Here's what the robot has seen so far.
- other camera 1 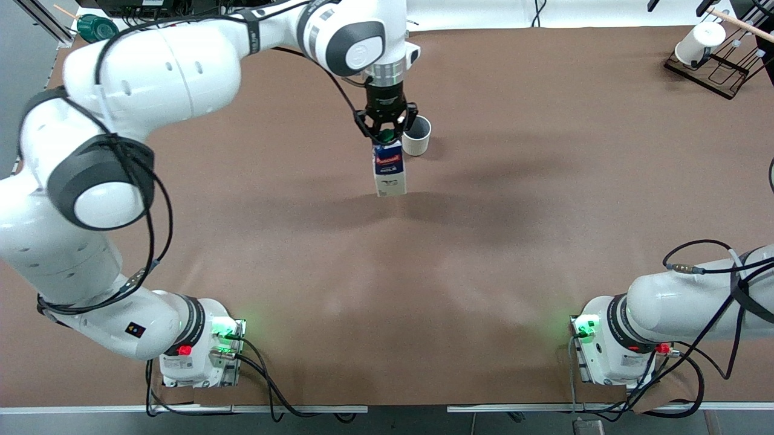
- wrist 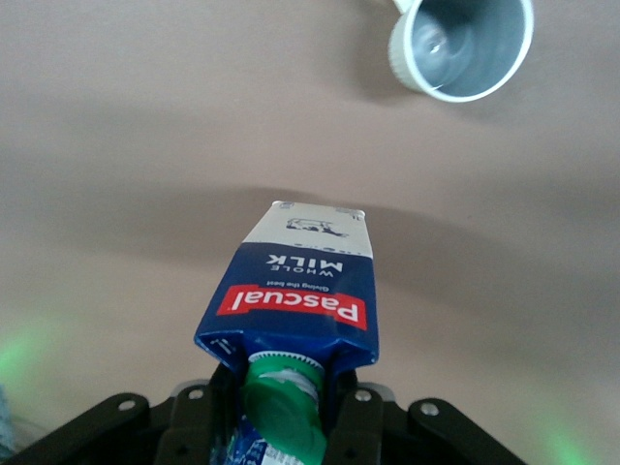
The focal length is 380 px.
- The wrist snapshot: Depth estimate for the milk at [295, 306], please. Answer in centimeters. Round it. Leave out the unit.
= 14
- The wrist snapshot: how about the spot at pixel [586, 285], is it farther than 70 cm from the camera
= No
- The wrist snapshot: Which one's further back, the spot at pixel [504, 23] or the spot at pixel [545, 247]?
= spot at pixel [545, 247]
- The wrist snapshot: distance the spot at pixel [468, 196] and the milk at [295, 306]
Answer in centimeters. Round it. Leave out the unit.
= 30
